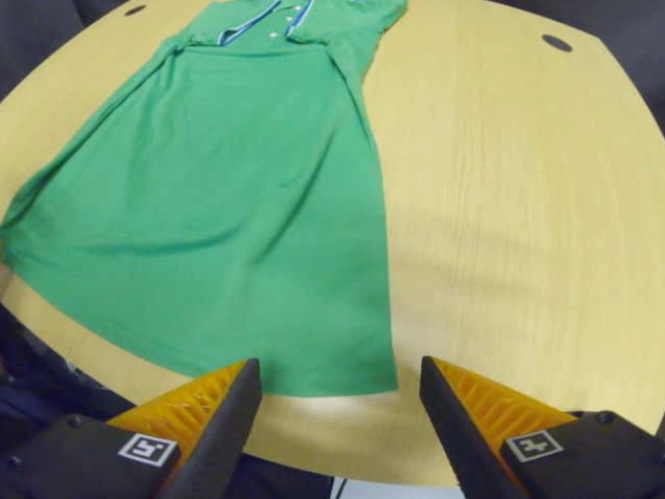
What's the range from the camera to the spot at pixel column 503, row 108? In centimetres, please. Roughly is fine. Reply in plain English.
The distance from the camera to the spot at pixel column 503, row 108 comes out to 27 cm.

Estimate depth: the spot at pixel column 328, row 157. In centimetres, please. Roughly is fine. Reply in plain English.
The spot at pixel column 328, row 157 has a depth from the camera of 25 cm.

Which one is closer up, the spot at pixel column 435, row 315 or the spot at pixel column 408, row 132? Reply in plain English.
In the depth comparison of the spot at pixel column 435, row 315 and the spot at pixel column 408, row 132, the closer one is the spot at pixel column 435, row 315.

Compute the depth of the spot at pixel column 359, row 264 in camera coordinates. In centimetres, please. Roughly is fine. Reply in plain English.
The camera is separated from the spot at pixel column 359, row 264 by 21 cm.

